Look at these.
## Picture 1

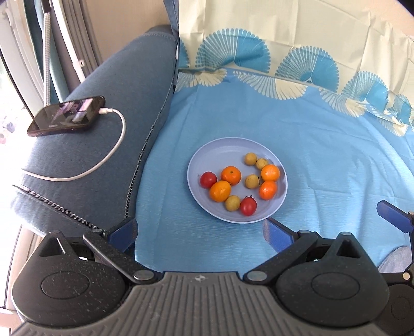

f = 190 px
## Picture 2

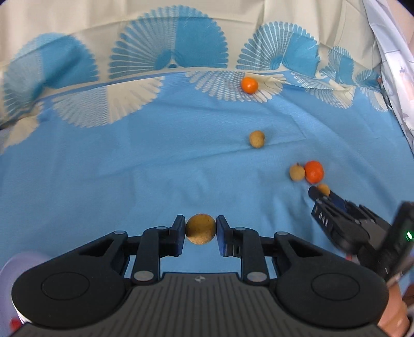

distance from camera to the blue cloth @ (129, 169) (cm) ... 26.3
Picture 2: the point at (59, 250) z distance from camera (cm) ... 18.9
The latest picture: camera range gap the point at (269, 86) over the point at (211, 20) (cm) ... 7.2
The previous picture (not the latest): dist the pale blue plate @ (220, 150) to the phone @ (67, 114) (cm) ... 30.3
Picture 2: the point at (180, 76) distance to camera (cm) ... 35.8
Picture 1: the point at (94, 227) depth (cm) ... 22.0
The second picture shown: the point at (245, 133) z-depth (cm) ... 31.2
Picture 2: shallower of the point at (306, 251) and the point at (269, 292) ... point at (269, 292)
